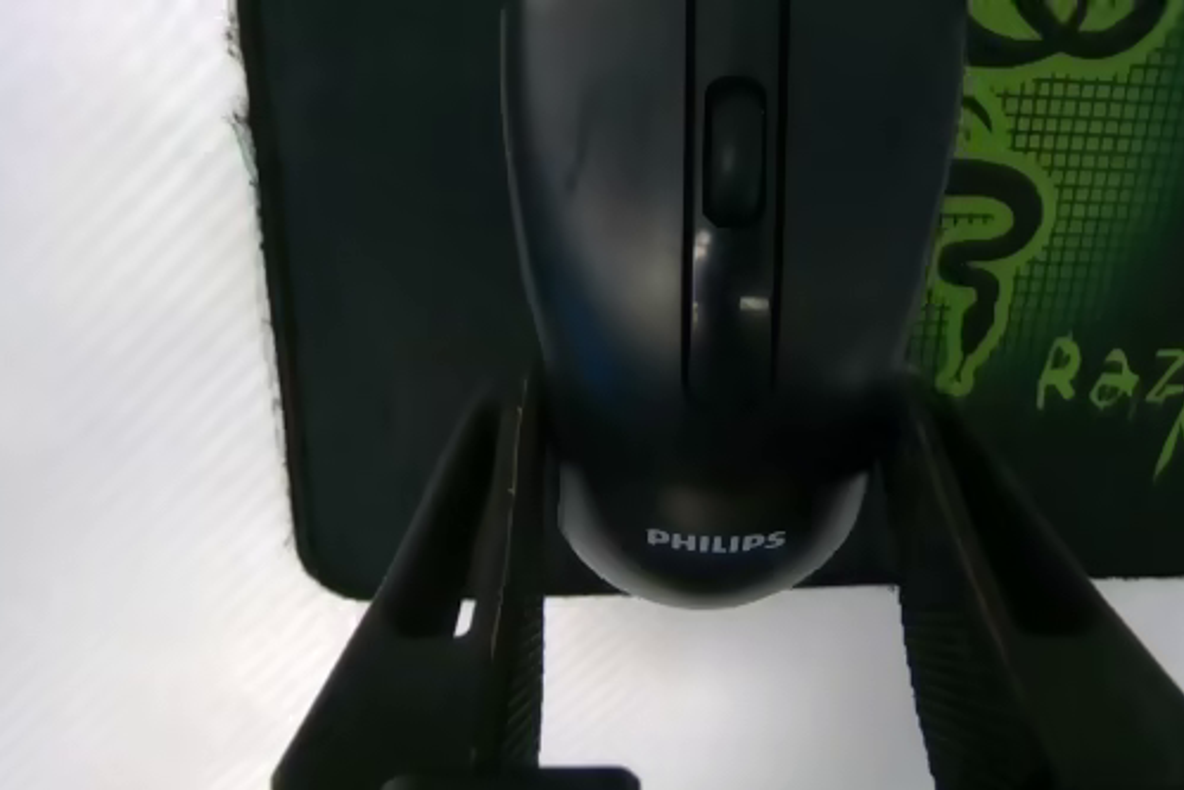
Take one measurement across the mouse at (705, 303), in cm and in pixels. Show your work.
Real span ≈ 5.3 cm
Edges: (530, 303), (919, 303)
Span in the image = 919 − 530 = 389 px
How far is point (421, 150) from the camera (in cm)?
16.0
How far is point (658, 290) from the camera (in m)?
0.097
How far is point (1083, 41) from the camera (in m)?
0.168
